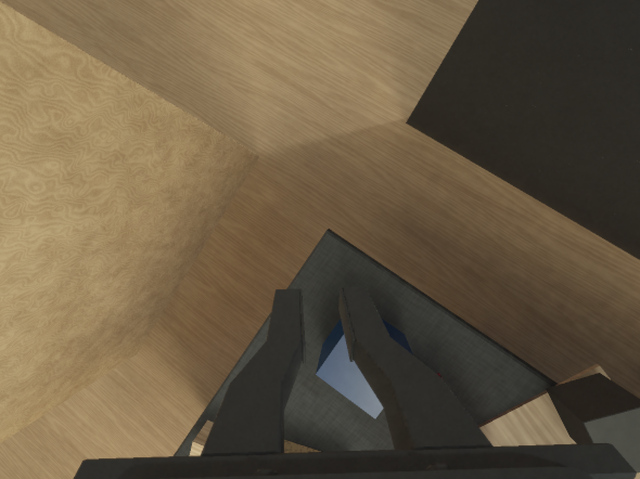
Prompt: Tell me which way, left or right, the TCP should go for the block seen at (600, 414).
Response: Right.

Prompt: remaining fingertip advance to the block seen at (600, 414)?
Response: 1.8 centimeters.

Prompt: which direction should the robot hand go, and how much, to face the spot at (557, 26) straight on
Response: 28.6 centimeters to the right, 12.7 centimeters up.

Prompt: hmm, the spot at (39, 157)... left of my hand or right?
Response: Left.

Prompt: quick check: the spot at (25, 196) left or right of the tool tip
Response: Left.

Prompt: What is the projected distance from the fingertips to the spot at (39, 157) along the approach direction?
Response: 26.1 centimeters.

